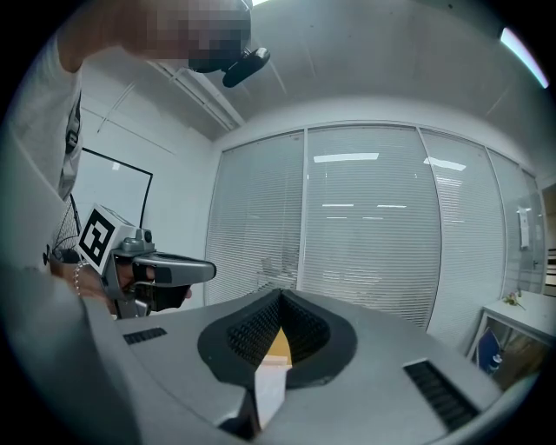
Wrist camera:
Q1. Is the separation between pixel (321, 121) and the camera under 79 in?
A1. Yep

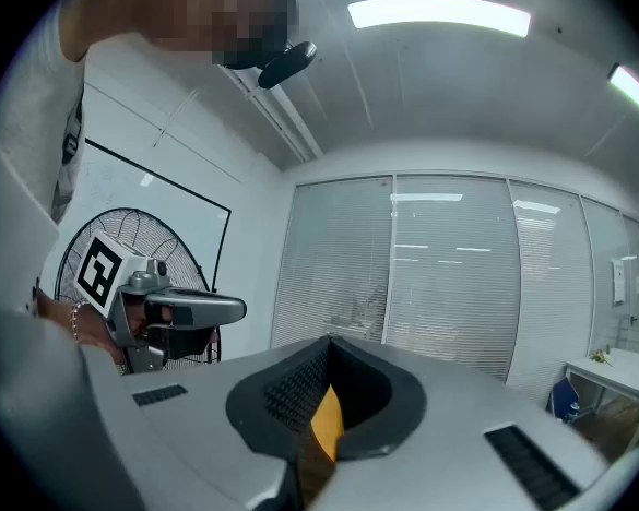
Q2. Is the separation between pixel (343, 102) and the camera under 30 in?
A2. Nope

